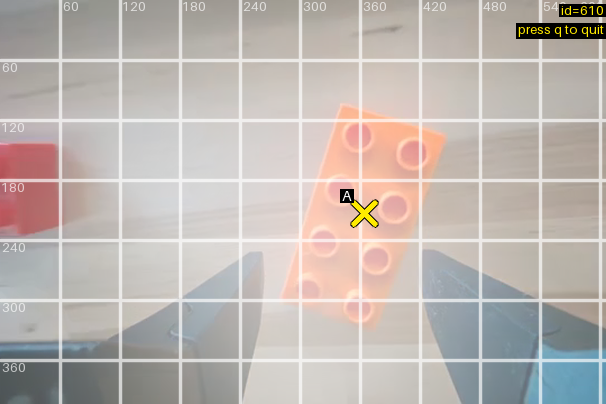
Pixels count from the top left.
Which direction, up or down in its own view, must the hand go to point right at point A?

The answer is up.

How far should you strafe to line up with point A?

It comes to 0.005 metres to the right.

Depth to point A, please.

About 0.110 metres from the camera.

